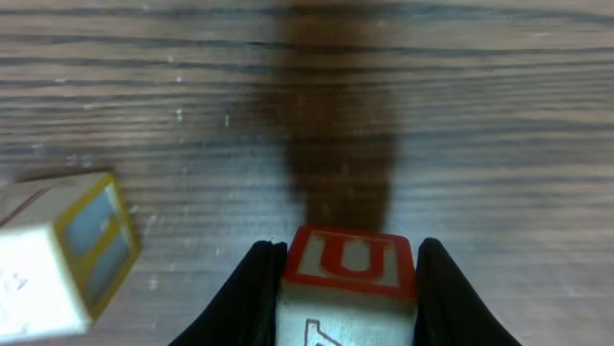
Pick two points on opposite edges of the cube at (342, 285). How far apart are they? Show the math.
Physical size ≈ 2.6 cm
Edges: (281, 285), (415, 285)
Size in pixels = 415 - 281 = 134 px
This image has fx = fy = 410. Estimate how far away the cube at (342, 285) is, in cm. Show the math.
Depth = focal length × physical size / size in pixels = 410 × 2.6 / 134 = 8.0 cm
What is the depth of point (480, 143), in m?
0.115
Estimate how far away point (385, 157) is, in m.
0.116
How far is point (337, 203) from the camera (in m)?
0.120
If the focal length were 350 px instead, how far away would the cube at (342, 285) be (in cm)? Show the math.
Depth = focal length × physical size / size in pixels = 350 × 2.6 / 134 = 6.8 cm
